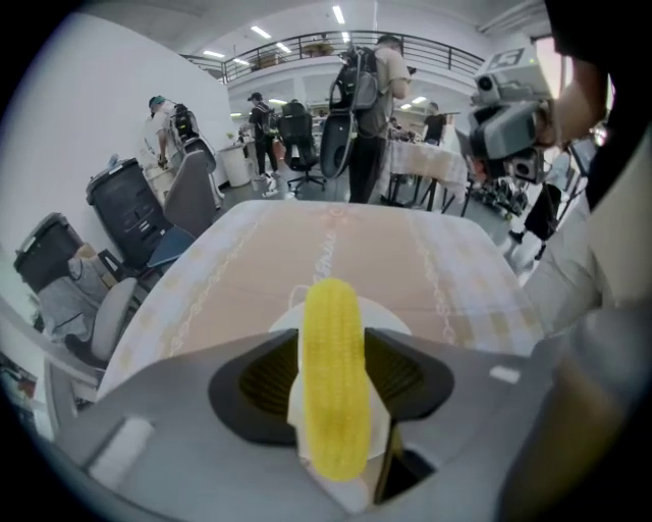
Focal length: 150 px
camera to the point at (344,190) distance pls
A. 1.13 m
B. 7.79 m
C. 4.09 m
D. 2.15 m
D

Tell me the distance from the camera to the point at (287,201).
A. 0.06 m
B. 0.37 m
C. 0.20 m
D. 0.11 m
B

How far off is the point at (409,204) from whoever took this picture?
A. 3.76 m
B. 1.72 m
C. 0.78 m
B

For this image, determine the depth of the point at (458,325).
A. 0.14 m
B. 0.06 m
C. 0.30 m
A

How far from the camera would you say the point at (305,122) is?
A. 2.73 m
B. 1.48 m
B

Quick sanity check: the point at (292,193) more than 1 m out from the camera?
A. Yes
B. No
A

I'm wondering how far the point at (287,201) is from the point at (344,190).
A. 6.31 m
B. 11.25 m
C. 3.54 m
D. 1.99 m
D

